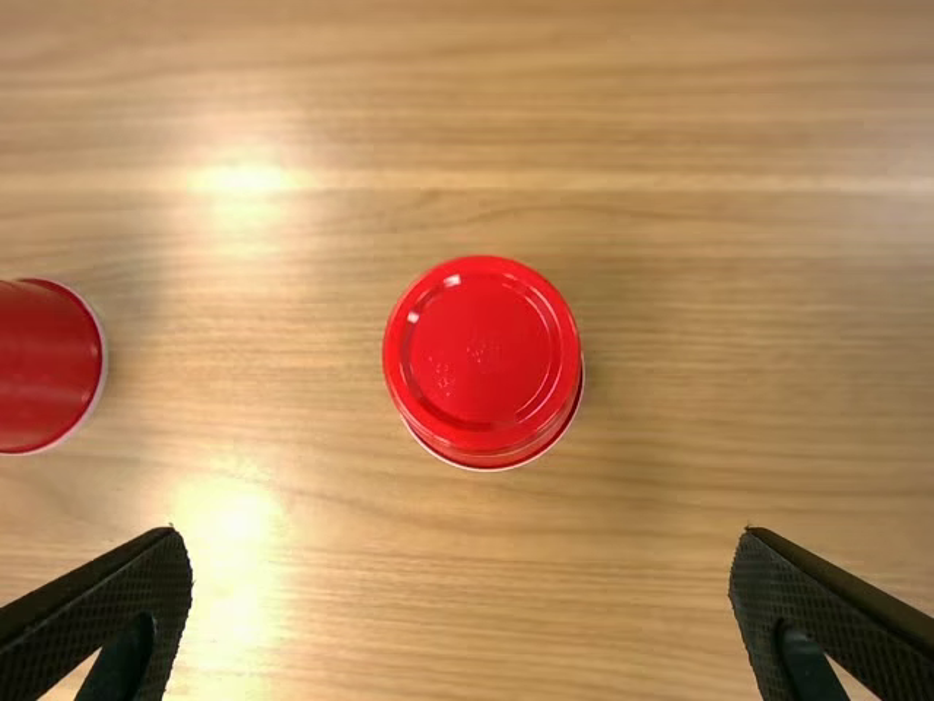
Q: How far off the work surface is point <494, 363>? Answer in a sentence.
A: Relative to the work surface, the height of point <494, 363> is 113 mm.
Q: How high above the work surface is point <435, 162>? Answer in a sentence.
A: Measured up from the work surface, point <435, 162> is at 0 mm.
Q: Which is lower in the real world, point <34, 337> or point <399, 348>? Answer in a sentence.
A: The one that's lower is point <34, 337>.
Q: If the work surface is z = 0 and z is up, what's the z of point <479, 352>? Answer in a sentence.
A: Measured up from the work surface, point <479, 352> is at 113 mm.
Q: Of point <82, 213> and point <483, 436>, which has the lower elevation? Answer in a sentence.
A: Of point <82, 213> and point <483, 436>, point <82, 213> is lower.
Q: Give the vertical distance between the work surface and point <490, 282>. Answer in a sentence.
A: Relative to the work surface, the height of point <490, 282> is 114 mm.
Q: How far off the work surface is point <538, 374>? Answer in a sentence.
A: Relative to the work surface, the height of point <538, 374> is 114 mm.
